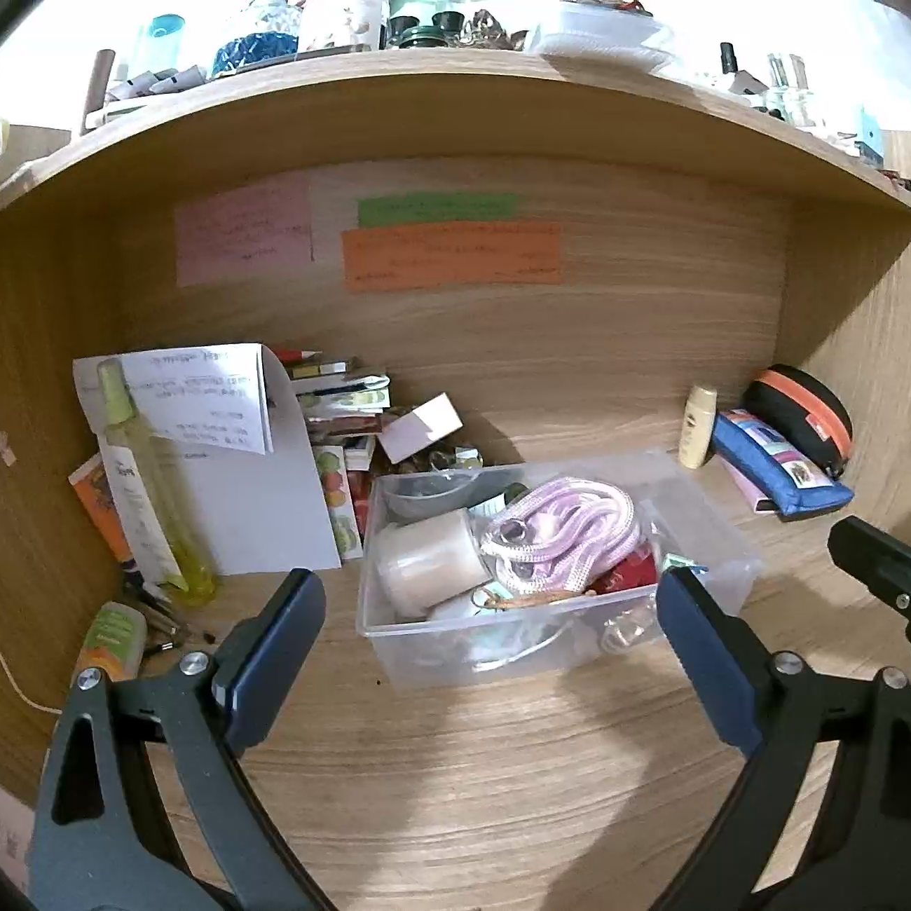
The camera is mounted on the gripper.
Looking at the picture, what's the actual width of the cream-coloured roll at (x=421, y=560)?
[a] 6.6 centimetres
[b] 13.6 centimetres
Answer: [a] 6.6 centimetres
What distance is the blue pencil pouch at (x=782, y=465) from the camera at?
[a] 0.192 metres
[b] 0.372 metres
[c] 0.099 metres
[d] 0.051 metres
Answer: [b] 0.372 metres
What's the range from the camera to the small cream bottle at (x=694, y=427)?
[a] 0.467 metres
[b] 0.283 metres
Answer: [a] 0.467 metres
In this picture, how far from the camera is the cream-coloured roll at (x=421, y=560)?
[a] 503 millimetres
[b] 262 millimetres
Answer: [b] 262 millimetres
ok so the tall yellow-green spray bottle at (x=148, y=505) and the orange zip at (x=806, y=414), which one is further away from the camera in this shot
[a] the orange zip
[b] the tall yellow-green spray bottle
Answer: [a] the orange zip
